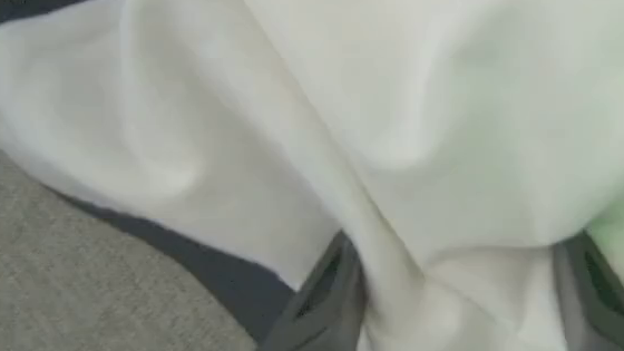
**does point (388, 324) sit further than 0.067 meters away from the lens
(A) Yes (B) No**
(A) Yes

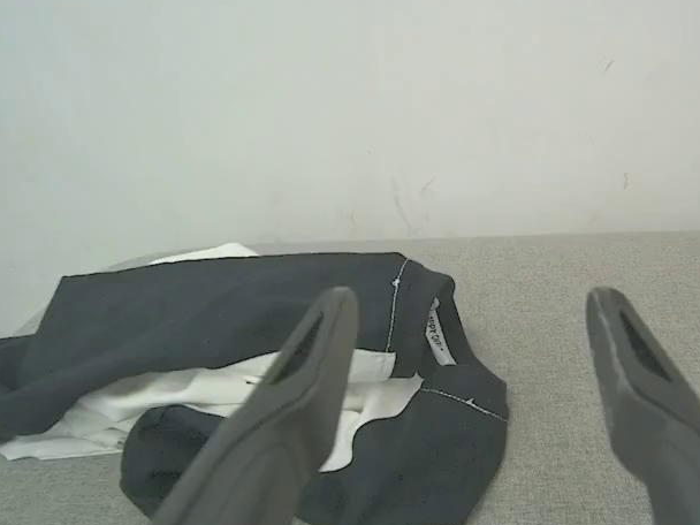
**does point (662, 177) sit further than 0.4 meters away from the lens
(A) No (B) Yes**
(B) Yes

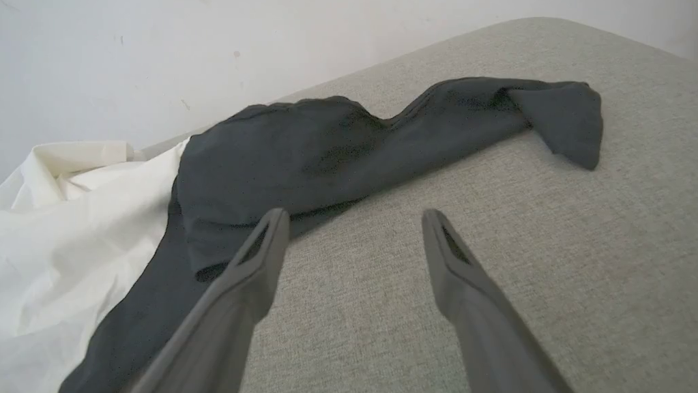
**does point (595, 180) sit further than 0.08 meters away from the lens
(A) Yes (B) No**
(A) Yes

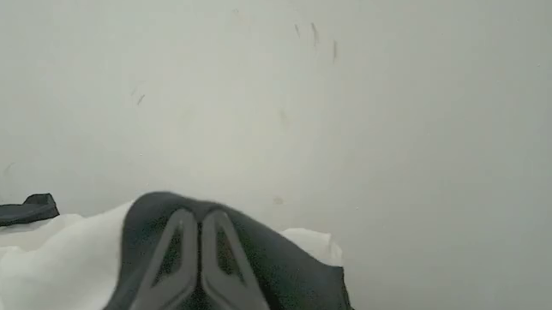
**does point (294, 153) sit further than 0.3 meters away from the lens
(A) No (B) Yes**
(B) Yes

